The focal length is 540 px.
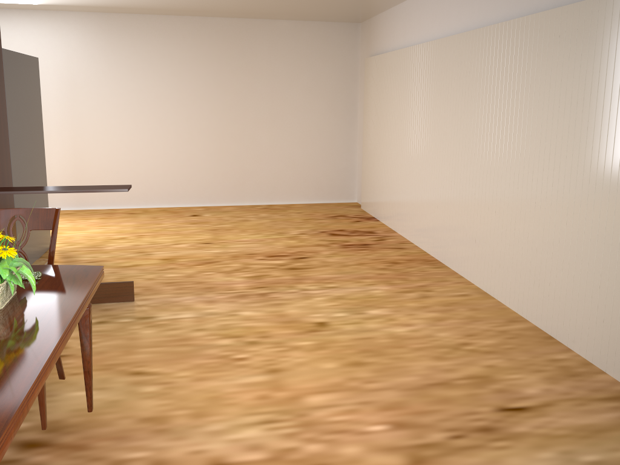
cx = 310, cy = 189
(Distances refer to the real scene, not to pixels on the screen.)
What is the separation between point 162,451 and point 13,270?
1.02m

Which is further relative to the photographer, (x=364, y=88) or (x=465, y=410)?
(x=364, y=88)

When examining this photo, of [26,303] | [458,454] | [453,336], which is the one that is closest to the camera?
[26,303]

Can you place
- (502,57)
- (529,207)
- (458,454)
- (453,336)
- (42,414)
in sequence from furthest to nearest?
(502,57) → (529,207) → (453,336) → (458,454) → (42,414)

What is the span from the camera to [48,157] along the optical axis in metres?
6.73

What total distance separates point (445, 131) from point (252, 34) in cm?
341

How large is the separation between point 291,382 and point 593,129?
2.07 metres

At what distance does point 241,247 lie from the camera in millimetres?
5163

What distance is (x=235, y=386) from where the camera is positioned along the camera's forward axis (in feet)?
8.65

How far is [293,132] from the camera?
728 cm

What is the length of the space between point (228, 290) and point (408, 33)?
3297mm

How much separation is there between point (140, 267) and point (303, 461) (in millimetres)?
2812

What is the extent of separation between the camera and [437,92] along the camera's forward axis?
4753 millimetres

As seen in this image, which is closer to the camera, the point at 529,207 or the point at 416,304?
the point at 529,207

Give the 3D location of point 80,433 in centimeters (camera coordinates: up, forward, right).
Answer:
(-103, 225, -97)

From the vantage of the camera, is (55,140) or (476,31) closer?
(476,31)

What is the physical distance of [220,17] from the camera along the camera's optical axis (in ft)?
22.5

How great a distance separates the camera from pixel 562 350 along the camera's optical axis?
306 cm

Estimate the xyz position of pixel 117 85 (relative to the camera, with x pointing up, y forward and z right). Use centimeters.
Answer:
(132, 675, -242)

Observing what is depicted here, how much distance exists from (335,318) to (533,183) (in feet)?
5.01

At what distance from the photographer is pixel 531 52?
11.1ft

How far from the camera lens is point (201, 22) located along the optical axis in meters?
6.82

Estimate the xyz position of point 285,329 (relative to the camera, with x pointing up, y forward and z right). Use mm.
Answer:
(-863, 3312, -152)
